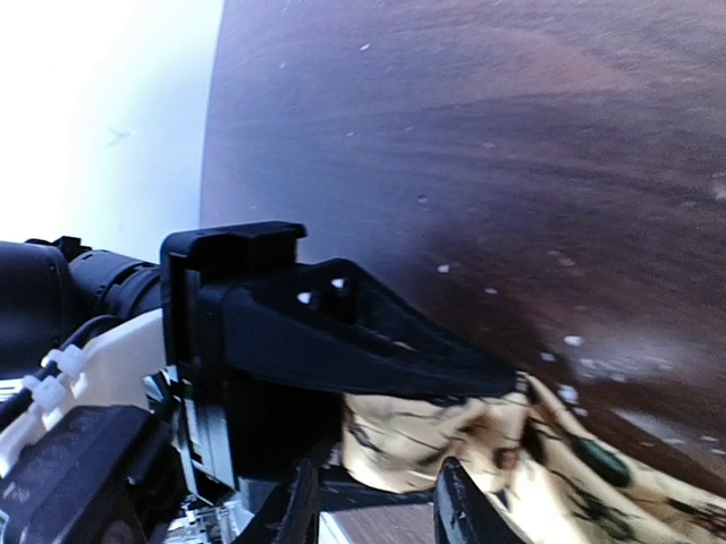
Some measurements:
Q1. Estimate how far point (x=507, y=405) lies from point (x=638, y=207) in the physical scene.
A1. roughly 6.4 cm

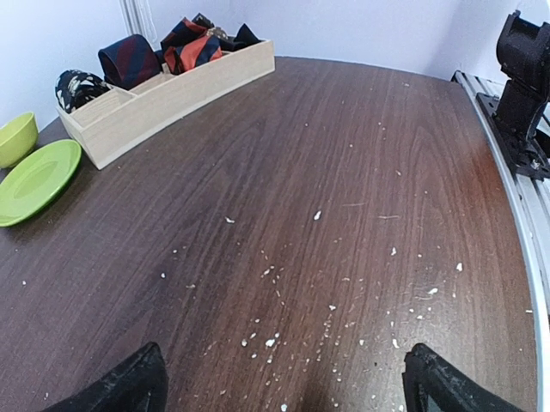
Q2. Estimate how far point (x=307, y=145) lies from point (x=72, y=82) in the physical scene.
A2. roughly 30.4 cm

